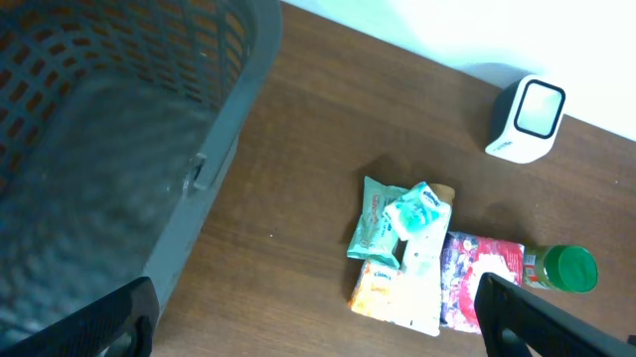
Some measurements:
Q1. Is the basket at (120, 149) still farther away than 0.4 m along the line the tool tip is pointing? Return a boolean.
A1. false

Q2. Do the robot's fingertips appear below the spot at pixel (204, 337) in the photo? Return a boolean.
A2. false

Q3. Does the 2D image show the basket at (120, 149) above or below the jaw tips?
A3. above

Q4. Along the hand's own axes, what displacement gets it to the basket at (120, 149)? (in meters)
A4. 0.268 m to the left, then 0.082 m down, then 0.335 m forward

